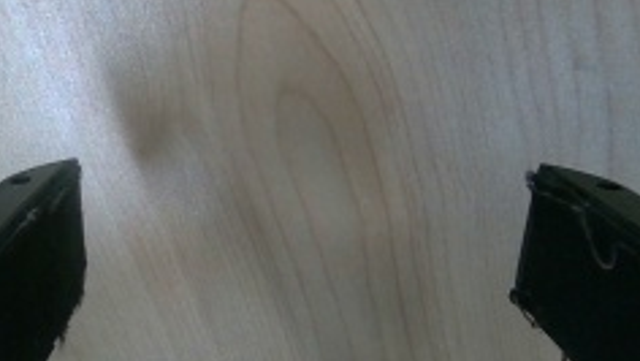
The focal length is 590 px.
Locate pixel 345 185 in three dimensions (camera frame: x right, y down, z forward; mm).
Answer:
(5, 1, 136)

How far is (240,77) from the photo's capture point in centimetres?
12.5

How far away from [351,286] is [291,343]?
0.021 m

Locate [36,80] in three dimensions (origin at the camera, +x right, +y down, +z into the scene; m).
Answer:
(-0.060, -0.021, 0.119)

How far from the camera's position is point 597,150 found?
142 millimetres

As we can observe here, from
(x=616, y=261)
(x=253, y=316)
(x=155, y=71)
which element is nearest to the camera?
(x=616, y=261)

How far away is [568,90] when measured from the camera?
0.136m

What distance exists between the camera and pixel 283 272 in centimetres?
14.1

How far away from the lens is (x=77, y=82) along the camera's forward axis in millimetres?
120

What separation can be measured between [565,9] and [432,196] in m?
0.048

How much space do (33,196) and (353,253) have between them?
0.081 metres

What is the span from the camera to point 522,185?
0.142 m

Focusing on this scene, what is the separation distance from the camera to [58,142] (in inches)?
4.87

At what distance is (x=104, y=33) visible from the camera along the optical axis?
118 millimetres

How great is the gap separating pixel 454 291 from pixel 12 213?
0.107 m

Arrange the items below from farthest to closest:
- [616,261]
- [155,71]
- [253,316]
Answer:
[253,316] → [155,71] → [616,261]

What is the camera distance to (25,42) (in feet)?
0.380

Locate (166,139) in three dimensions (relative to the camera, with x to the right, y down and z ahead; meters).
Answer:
(-0.034, -0.009, 0.127)

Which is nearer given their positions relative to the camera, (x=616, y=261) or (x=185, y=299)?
(x=616, y=261)

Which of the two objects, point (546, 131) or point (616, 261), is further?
point (546, 131)

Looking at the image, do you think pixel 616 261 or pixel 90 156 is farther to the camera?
pixel 90 156
